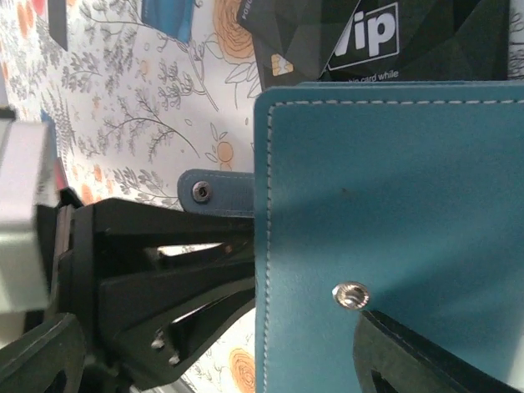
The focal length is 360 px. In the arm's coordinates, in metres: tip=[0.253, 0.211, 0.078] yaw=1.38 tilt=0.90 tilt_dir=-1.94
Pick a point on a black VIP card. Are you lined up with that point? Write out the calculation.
Black VIP card: pixel (411, 39)
Where the gripper would land if it went straight down: (261, 311)
Error right in the image ~ 0.007 m
Error up in the image ~ 0.075 m
Image right, in the arm's axes = (cos(yaw), sin(yaw)) = (cos(1.38), sin(1.38)) = (0.190, 0.982)
Image up, in the arm's axes = (-sin(yaw), cos(yaw)) = (-0.982, 0.190)
Move = error right * image right + error up * image up = 0.007 * (0.190, 0.982) + 0.075 * (-0.982, 0.190) = (-0.072, 0.021) m
Goal = tip + move = (0.253, 0.211) + (-0.072, 0.021) = (0.181, 0.232) m
Distance to move = sqrt((-0.072)**2 + 0.021**2) = 0.075 m
Lined up (within 0.02 m)? 0.075 >= 0.02, so no
